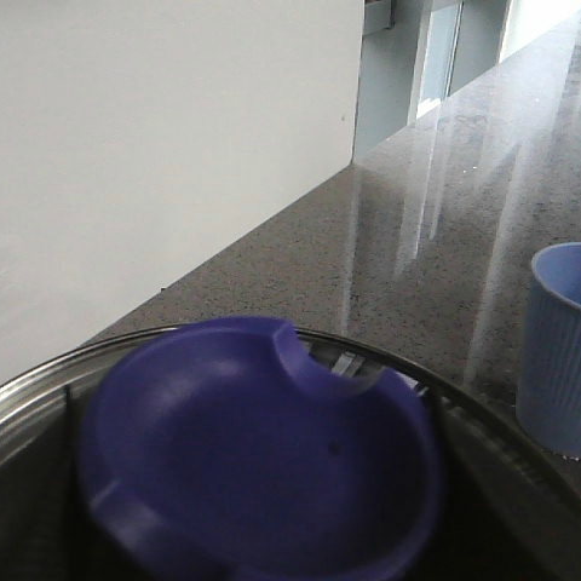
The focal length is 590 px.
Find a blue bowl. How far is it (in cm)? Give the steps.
Position in the image: (237, 460)
Opposite edges: (80, 449), (436, 449)
Size in pixels = 436 - 80 = 356 px
Physical size: about 5.2 cm
Depth = focal length * physical size / size in pixels = 590 * 5.2 / 356 = 8.6 cm
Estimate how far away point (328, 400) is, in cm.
10.1
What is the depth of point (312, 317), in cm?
47.6
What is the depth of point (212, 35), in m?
0.463
